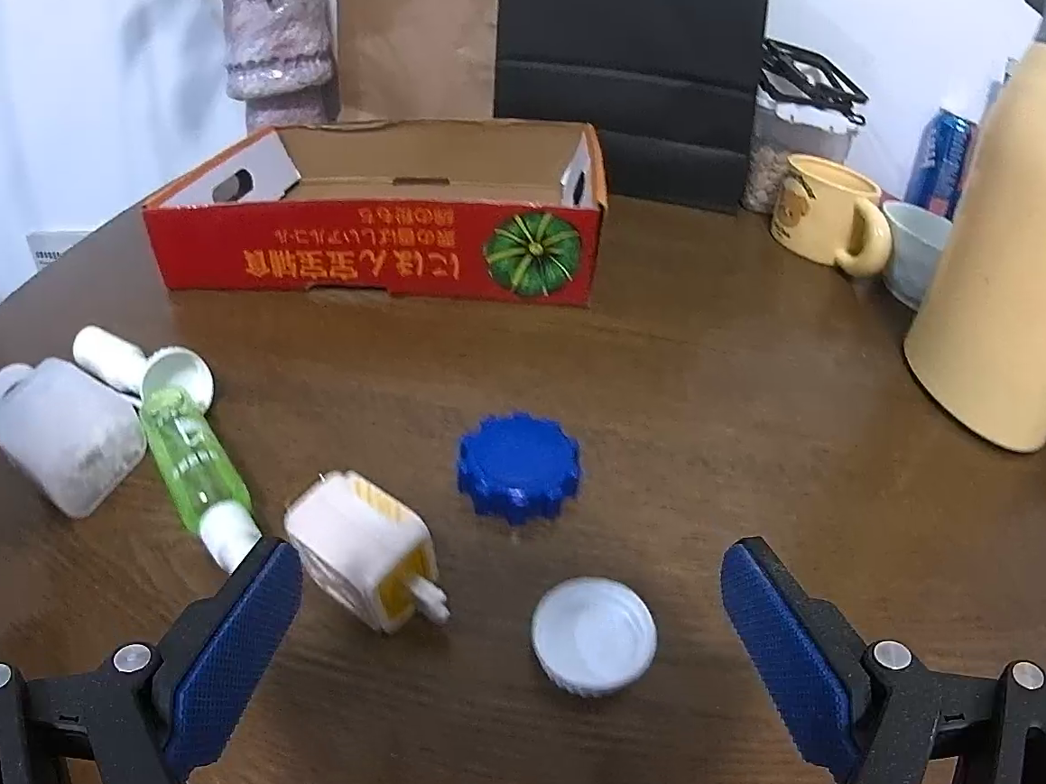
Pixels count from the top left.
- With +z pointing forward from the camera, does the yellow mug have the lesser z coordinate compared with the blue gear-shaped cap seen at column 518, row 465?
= no
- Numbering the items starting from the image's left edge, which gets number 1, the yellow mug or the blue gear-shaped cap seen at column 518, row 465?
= the blue gear-shaped cap
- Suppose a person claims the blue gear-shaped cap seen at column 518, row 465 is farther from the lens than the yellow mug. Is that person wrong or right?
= wrong
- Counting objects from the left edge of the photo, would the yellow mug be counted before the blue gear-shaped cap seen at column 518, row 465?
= no
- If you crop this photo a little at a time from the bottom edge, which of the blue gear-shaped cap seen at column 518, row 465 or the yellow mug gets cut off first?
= the blue gear-shaped cap
